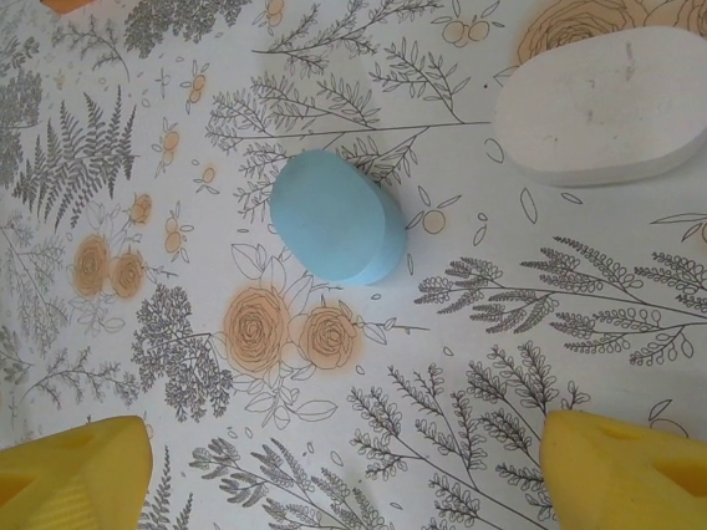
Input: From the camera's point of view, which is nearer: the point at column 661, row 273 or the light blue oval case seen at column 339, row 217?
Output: point at column 661, row 273
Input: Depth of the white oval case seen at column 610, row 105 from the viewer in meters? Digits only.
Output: 0.14
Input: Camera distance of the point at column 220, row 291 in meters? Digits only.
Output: 0.24
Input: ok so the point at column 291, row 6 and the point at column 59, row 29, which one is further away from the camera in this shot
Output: point at column 59, row 29
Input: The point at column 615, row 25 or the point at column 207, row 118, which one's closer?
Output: point at column 615, row 25
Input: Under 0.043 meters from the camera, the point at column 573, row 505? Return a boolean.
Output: false
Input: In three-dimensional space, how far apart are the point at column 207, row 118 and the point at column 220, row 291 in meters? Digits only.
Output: 0.10
